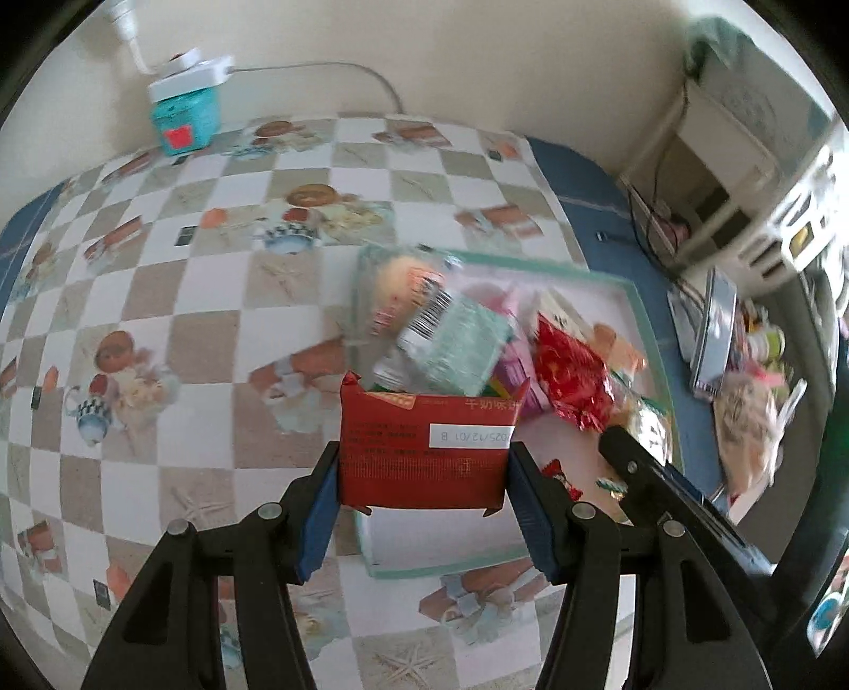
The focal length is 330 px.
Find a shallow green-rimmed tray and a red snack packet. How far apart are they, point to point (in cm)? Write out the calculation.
Shallow green-rimmed tray: at (645, 319), depth ≈ 28.4 cm
Red snack packet: at (425, 451), depth ≈ 9.9 cm
Difference in the image plane ≈ 24.6 cm
Depth difference = 28.4 - 9.9 = 18.5 cm
Distance = √(difference in the image plane² + depth difference²) = √(24.6² + 18.5²) = 30.8 cm
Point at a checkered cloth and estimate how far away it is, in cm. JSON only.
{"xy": [159, 319], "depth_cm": 20.7}
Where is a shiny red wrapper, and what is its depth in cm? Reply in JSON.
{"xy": [571, 372], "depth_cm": 20.6}
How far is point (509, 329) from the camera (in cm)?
18.4
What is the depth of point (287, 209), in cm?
27.1
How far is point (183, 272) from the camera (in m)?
0.226
